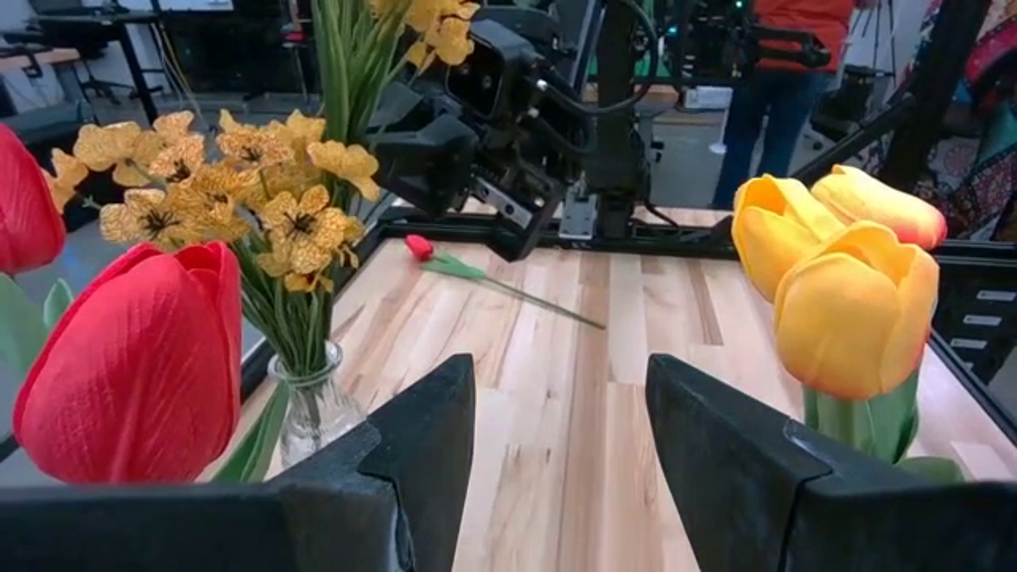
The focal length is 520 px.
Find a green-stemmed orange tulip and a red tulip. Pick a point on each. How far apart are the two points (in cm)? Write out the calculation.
Green-stemmed orange tulip: pixel (855, 294), depth ≈ 10.2 cm
Red tulip: pixel (129, 398), depth ≈ 8.0 cm
Offset in the image plane ≈ 13.0 cm
Depth offset = 10.2 - 8.0 = 2.2 cm
Total distance = √(offset in the image plane² + depth offset²) = √(13.0² + 2.2²) = 13.2 cm
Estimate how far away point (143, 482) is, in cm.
8.6
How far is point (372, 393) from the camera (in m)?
0.528
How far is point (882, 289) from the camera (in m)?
0.101
